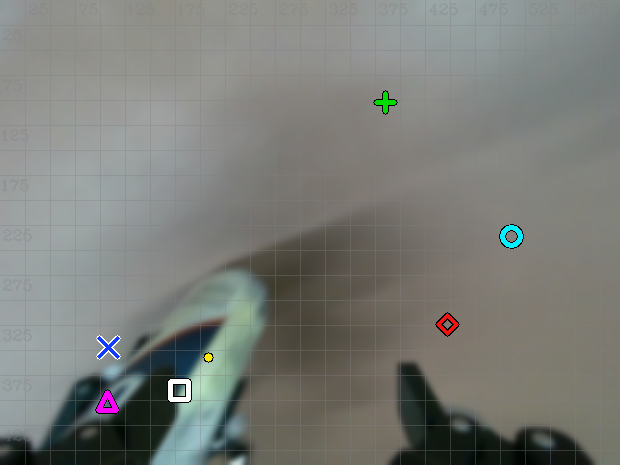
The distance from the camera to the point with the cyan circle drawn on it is 32 centimetres.
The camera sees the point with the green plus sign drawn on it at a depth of 29 centimetres.
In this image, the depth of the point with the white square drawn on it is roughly 23 centimetres.
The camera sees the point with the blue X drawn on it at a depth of 43 centimetres.
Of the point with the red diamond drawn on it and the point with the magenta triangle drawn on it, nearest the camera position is the point with the magenta triangle drawn on it.
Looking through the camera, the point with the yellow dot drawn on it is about 26 centimetres away.
